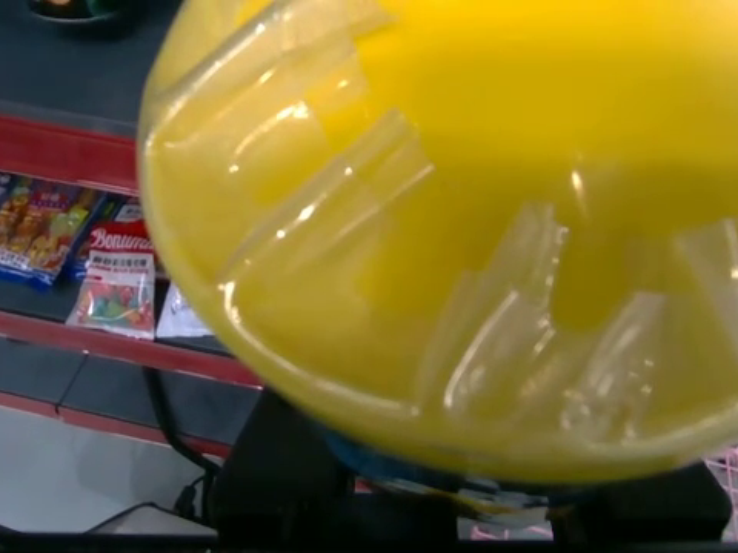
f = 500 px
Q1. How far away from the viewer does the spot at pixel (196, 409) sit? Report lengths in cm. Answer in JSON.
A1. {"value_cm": 106.6}

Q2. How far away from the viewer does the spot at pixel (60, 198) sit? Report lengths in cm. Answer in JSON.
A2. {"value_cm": 80.4}

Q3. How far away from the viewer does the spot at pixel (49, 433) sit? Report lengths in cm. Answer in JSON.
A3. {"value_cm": 115.9}

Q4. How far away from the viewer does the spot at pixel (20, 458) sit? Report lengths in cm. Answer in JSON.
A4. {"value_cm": 114.5}

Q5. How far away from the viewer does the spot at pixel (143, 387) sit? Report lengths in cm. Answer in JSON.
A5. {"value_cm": 109.4}

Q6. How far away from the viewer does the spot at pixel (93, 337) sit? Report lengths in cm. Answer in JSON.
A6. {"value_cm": 73.4}

